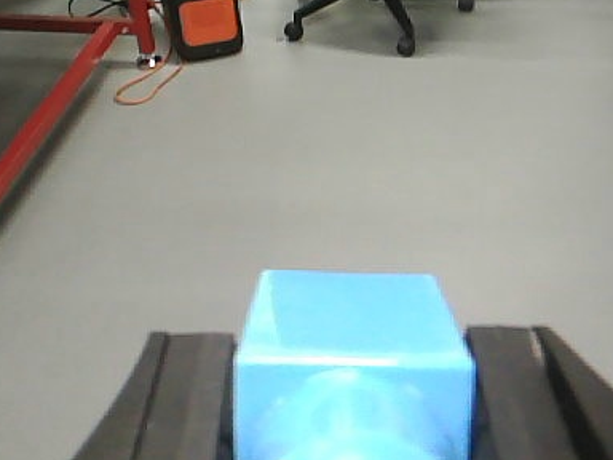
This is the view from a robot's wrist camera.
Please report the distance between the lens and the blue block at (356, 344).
approximately 100 mm
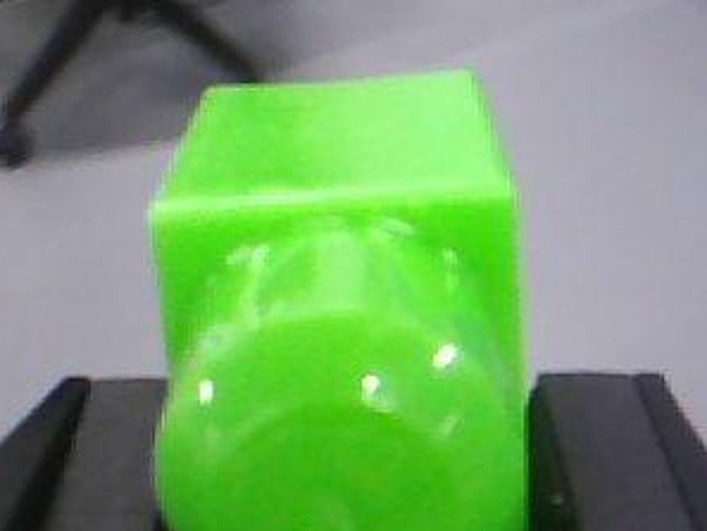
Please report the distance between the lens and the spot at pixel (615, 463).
approximately 100 mm
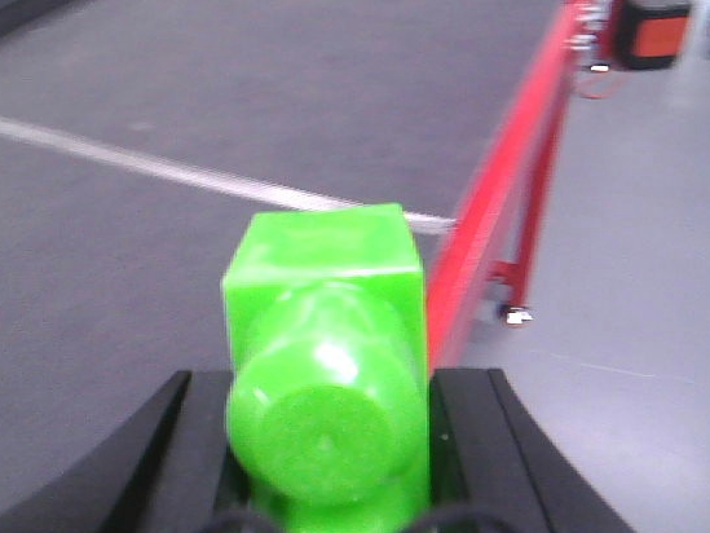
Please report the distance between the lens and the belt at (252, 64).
approximately 965 mm
